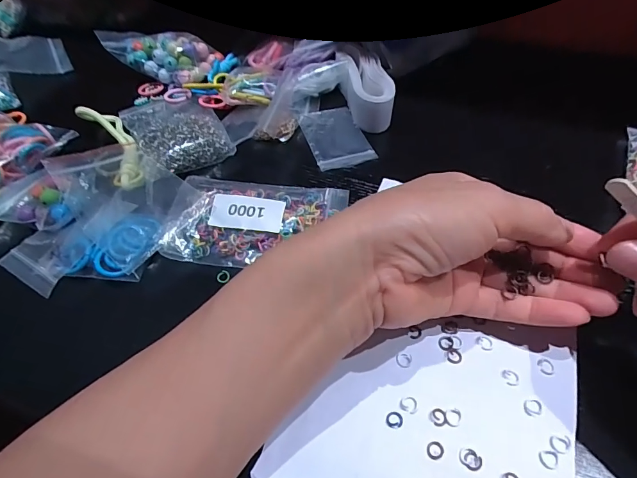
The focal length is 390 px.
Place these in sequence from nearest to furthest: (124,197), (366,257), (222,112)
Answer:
(366,257)
(124,197)
(222,112)

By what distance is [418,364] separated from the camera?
214mm

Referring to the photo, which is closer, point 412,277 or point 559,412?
point 412,277

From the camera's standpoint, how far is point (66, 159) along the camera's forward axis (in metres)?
0.260

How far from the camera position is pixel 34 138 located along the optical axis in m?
0.299

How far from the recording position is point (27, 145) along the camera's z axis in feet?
0.965

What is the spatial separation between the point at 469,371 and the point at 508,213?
9.4cm

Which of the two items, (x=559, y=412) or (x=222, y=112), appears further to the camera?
(x=222, y=112)

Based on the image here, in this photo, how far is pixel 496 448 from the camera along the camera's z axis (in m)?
0.188

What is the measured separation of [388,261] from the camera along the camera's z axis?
0.521ft

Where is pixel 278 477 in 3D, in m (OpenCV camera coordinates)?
(-0.019, 0.113, 0.183)

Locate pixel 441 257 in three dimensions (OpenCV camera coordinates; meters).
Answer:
(0.051, 0.008, 0.160)

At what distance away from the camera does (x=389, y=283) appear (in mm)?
161

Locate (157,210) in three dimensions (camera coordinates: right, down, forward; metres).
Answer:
(-0.109, -0.019, 0.261)

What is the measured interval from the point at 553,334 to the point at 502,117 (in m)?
0.209

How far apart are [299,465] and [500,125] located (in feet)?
1.031

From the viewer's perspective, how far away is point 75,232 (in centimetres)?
26.2

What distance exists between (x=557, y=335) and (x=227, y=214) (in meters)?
0.214

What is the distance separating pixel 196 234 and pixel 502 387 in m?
0.206

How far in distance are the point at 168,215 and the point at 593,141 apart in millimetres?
348

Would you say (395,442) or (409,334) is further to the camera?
(409,334)

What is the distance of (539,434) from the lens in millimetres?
192

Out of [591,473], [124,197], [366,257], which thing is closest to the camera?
[366,257]
